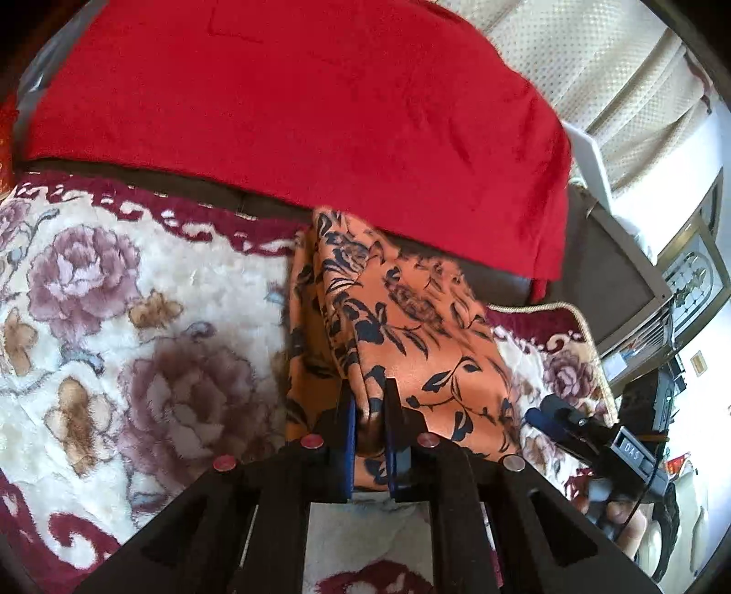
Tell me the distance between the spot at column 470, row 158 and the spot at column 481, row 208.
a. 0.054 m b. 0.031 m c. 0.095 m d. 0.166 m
c. 0.095 m
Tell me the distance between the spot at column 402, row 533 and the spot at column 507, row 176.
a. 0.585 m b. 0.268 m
a. 0.585 m
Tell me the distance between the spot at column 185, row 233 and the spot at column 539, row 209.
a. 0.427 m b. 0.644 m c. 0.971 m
b. 0.644 m
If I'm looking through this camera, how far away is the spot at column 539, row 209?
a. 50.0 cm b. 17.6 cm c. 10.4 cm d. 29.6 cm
a. 50.0 cm
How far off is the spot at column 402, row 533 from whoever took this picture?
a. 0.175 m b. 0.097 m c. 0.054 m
a. 0.175 m
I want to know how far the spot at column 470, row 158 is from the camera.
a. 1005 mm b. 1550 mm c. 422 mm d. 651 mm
c. 422 mm
